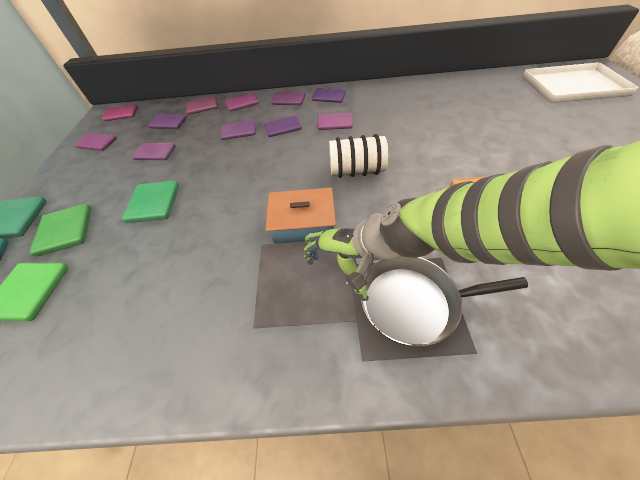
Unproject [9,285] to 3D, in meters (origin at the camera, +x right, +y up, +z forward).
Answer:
(-0.749, -0.110, 0.675)

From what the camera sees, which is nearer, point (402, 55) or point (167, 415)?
point (167, 415)

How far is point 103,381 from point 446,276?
0.726m

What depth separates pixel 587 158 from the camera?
17.5cm

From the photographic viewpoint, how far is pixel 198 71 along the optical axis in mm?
1179

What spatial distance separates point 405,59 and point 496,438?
1559mm

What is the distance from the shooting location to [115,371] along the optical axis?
56.3cm

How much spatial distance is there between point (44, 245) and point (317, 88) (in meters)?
1.073

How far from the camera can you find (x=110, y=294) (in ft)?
2.202

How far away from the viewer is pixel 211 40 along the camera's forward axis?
65.08 inches

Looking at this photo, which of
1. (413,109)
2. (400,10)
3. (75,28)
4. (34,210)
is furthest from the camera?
(400,10)

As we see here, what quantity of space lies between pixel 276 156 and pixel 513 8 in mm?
1751

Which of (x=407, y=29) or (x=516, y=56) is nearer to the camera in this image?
(x=407, y=29)

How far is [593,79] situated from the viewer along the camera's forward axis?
1.110 m

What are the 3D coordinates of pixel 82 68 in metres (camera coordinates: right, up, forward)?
(-0.975, 0.704, 1.150)

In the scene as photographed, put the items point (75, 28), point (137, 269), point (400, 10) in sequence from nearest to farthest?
1. point (137, 269)
2. point (75, 28)
3. point (400, 10)

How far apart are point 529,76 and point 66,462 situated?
7.919 feet

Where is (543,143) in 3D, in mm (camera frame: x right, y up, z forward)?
(718, 310, 899)

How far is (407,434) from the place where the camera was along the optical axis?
1101mm

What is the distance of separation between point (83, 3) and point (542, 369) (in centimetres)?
244.9

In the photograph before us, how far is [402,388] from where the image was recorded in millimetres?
511

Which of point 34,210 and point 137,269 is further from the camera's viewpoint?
point 34,210

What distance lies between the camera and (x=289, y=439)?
3.665ft
